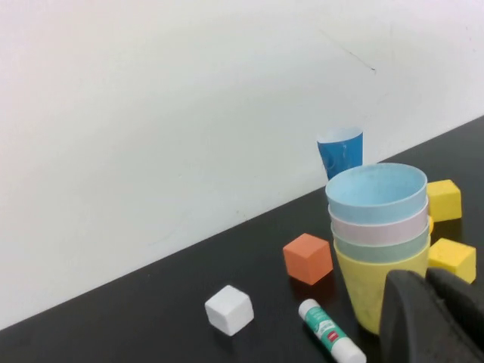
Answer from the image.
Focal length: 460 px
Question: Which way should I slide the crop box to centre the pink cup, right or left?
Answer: right

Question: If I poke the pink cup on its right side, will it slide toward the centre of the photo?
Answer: yes

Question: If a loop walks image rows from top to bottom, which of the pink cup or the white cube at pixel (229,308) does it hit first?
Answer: the pink cup

